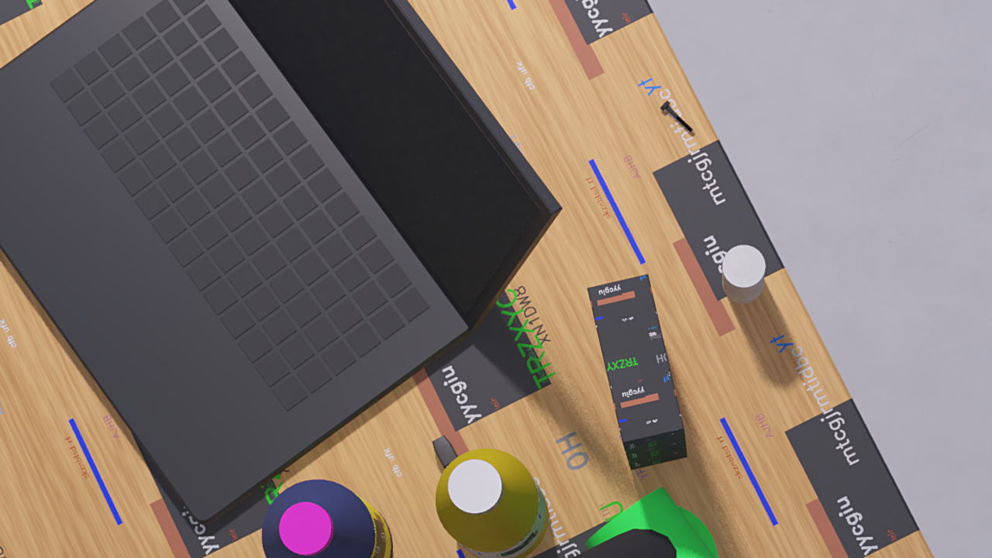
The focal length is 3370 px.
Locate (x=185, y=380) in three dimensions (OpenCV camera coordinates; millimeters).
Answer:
(-196, 64, 2129)

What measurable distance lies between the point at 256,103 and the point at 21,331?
209mm

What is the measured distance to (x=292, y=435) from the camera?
6.953 feet

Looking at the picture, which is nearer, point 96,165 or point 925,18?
point 96,165

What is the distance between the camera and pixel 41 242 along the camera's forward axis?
214.7cm

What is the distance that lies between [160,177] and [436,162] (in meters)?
0.21

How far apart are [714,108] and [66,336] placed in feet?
3.50

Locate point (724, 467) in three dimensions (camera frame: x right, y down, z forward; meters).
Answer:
(0.143, 0.118, 2.110)

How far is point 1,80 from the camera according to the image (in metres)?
2.16

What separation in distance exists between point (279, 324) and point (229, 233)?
67 millimetres

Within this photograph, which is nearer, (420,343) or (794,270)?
(420,343)

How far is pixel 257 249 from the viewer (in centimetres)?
213.7

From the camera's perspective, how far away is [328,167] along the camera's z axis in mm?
2142

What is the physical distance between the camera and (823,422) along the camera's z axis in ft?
6.92

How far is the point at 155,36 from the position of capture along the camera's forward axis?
2.16m

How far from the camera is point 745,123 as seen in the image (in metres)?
3.07

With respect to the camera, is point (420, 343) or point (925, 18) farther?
point (925, 18)
